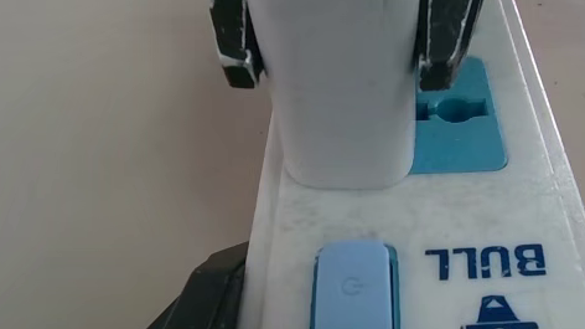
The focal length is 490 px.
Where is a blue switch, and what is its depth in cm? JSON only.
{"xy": [353, 302], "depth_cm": 7.2}
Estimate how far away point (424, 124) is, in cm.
9.6
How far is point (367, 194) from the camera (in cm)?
8.7
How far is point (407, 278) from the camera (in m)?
0.078
